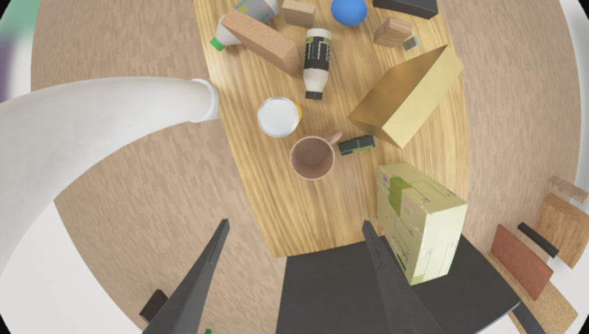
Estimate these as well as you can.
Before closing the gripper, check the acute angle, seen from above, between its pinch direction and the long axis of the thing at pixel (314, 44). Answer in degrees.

86°.

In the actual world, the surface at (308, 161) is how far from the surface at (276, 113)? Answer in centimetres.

16.6 centimetres.

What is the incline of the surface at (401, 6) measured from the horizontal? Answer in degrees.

89°.

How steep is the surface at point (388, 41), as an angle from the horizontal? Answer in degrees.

90°.

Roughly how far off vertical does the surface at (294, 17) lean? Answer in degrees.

0°.

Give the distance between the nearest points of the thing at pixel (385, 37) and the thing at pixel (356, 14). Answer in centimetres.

3.0 centimetres.

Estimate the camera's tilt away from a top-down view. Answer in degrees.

17°.

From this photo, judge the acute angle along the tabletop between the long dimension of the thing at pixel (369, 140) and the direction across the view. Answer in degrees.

16°.

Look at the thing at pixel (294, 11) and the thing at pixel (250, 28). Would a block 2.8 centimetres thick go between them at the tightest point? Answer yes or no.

Yes.

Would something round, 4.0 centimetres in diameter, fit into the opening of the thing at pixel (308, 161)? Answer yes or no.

Yes.

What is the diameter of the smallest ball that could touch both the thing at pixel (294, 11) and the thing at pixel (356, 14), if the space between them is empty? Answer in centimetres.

3.1 centimetres.

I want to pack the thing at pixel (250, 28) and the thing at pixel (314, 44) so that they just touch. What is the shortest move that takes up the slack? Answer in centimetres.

0.8 centimetres.

